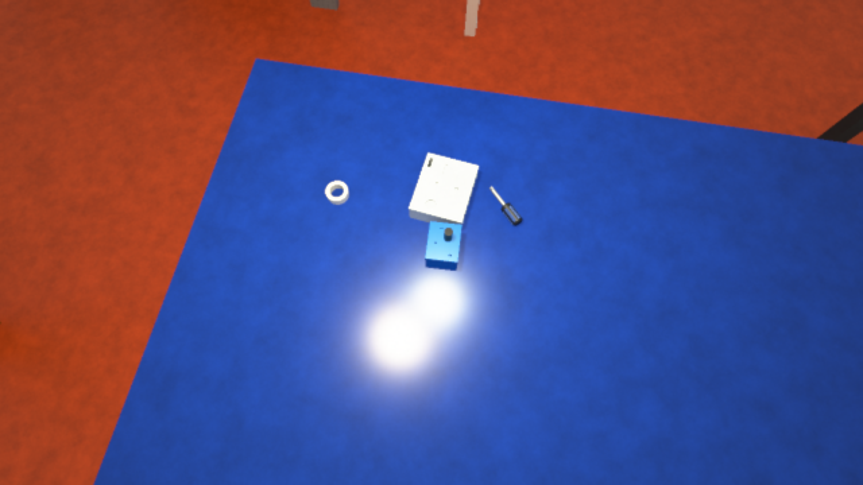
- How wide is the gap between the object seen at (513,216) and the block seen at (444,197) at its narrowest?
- Around 34 mm
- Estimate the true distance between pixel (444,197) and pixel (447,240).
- Around 106 mm
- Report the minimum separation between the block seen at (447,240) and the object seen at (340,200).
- Around 198 mm
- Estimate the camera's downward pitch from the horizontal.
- Around 69 deg
